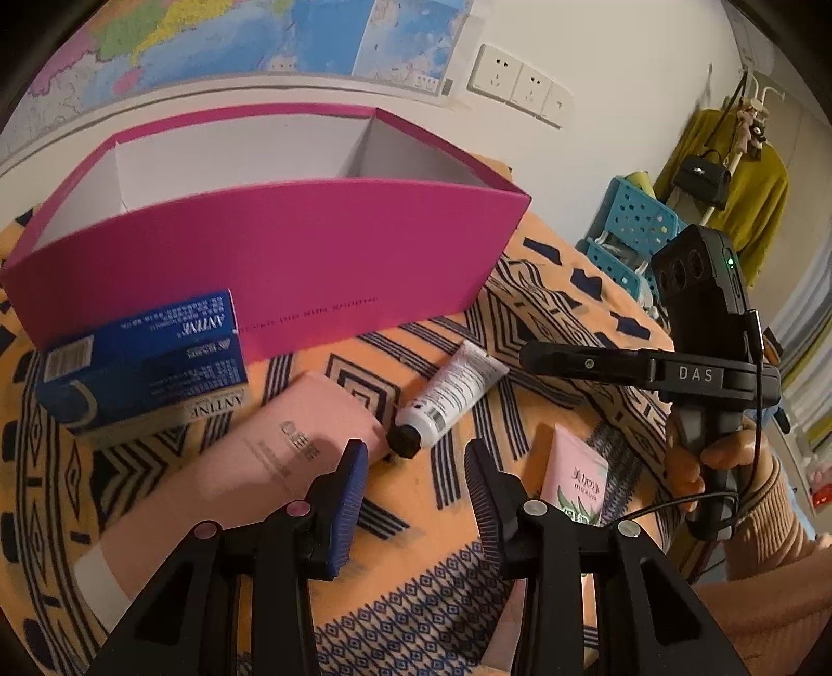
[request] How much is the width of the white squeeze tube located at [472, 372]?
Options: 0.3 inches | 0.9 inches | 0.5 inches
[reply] 0.9 inches
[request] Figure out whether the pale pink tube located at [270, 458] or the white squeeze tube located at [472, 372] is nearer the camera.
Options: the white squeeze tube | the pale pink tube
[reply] the pale pink tube
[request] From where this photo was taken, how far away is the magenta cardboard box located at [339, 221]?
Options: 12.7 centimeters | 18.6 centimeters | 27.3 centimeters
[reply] 12.7 centimeters
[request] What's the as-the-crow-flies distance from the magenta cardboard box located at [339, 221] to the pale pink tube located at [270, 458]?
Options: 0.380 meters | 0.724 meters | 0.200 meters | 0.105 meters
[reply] 0.105 meters
